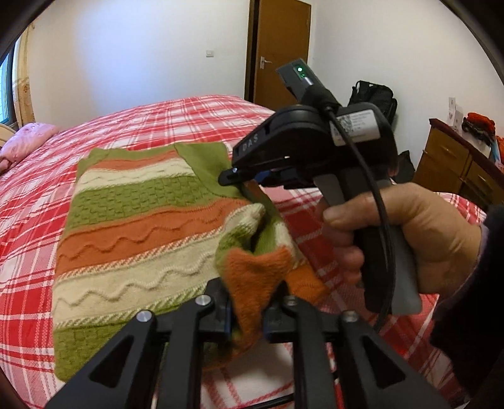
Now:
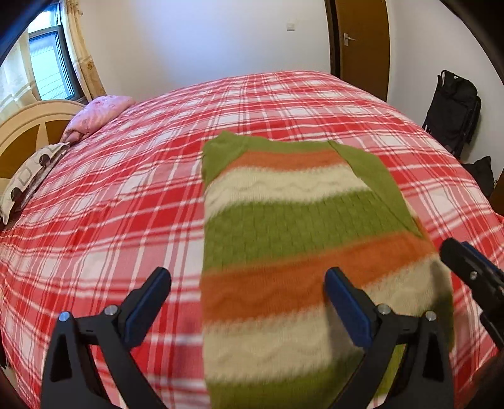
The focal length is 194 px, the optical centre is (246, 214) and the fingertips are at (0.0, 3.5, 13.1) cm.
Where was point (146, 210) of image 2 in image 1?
[45, 222]
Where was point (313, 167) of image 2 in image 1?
[151, 164]
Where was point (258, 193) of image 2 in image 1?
[94, 184]
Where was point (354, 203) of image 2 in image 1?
[173, 182]
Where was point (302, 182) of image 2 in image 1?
[134, 173]
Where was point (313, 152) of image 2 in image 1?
[159, 156]
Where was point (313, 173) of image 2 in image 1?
[148, 169]
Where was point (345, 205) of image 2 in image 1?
[163, 184]
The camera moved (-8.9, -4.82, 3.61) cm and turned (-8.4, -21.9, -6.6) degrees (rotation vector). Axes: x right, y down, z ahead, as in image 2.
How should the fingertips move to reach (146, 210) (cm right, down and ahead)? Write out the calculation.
Same point in image 1: (45, 222)
Lens distortion: too large to triangulate
Estimated depth ≈ 24.1 cm
Right of the camera ≈ -13.7 cm
Down from the camera ≈ -0.6 cm
From the fingertips = (right, down, depth) − fingertips = (-13.7, -0.6, 24.1) − (0.0, 3.5, 13.1) = (-13.7, -4.1, 11.0) cm
Between the fingers? no
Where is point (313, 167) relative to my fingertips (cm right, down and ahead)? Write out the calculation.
Same point in image 1: (151, 164)
Lens distortion: too large to triangulate
Estimated depth ≈ 18.6 cm
Right of the camera ≈ 6.9 cm
Down from the camera ≈ -4.9 cm
From the fingertips = (right, down, depth) − fingertips = (6.9, -4.9, 18.6) − (0.0, 3.5, 13.1) = (6.9, -8.4, 5.5) cm
Between the fingers? no
